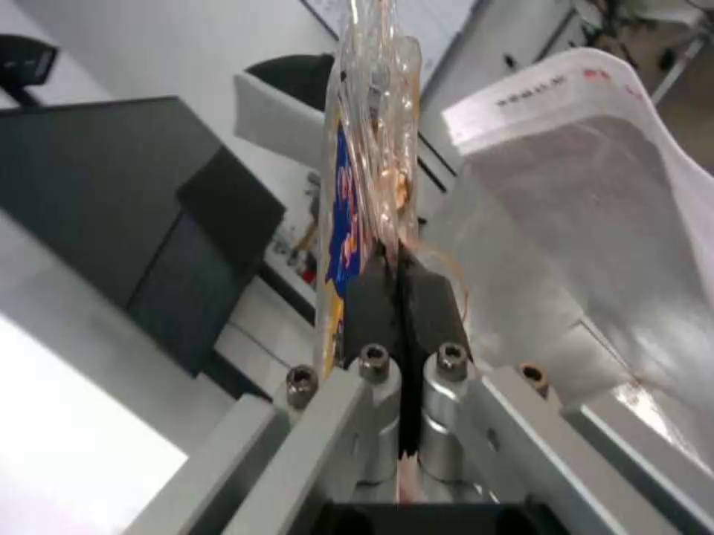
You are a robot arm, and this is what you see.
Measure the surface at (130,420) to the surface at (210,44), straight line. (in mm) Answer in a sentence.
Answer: The direct distance between the surface at (130,420) and the surface at (210,44) works out to 2457 mm.
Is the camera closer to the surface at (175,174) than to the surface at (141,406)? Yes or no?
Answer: No
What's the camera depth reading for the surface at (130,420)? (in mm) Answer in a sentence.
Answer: From the viewpoint of this photo, the surface at (130,420) is 812 mm away.
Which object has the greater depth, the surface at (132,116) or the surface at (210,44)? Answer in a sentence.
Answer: Between the surface at (132,116) and the surface at (210,44), the one lying at greater depth is the surface at (210,44).
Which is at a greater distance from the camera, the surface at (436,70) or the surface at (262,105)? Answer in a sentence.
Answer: Looking at the surface at (436,70) and the surface at (262,105), the one further back is the surface at (436,70).
